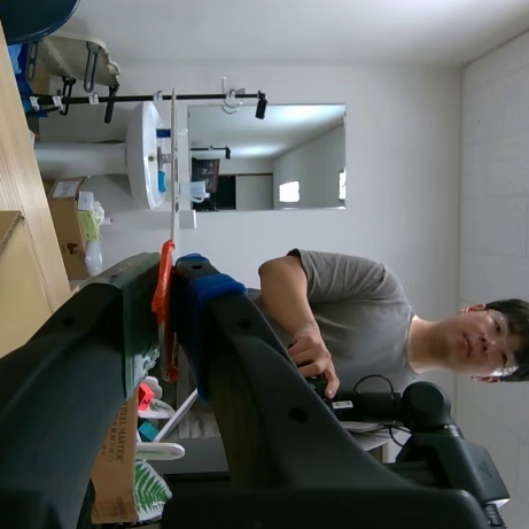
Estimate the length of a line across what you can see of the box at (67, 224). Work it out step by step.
Physical span ≈ 48.6 cm
Edge pixels: (65, 179), (71, 279)
Span in pixels = √((71 - 65)² + (279 - 179)²) = 100 px
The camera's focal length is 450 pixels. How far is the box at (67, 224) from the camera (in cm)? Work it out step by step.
Distance = focal length · physical span / span in pixels = 450 · 48.6 / 100 = 218.7 cm
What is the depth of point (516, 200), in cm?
207.4
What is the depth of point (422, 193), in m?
2.480
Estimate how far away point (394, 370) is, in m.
1.048
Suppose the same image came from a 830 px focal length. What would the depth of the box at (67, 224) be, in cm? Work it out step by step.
Distance = focal length · physical span / span in pixels = 830 · 48.6 / 100 = 403.4 cm
